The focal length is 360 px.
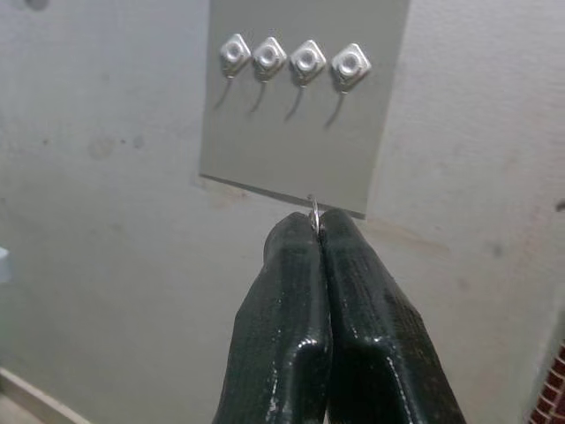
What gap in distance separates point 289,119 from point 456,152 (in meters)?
0.234

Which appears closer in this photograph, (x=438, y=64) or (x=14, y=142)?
(x=438, y=64)

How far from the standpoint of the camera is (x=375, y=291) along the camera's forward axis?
0.211 feet

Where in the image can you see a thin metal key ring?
(315,211)

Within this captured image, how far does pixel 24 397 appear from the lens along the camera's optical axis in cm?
102.0

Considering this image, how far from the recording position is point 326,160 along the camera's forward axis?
526 millimetres

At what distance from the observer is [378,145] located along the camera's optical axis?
0.495m

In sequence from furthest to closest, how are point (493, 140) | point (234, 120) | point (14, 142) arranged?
1. point (14, 142)
2. point (234, 120)
3. point (493, 140)

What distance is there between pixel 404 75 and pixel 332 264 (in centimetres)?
46.0

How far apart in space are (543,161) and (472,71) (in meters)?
0.137

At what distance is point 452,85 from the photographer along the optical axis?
45.0cm

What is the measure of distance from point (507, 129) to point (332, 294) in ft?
1.545

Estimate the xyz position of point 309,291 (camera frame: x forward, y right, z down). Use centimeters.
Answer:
(6.5, 0.5, 1.5)

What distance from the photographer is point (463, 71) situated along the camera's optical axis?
442 millimetres

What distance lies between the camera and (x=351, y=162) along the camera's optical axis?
0.513 m

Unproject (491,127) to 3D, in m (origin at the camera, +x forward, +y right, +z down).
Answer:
(0.444, 0.260, -0.102)

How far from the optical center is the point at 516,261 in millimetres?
465

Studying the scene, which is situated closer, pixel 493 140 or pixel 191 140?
pixel 493 140
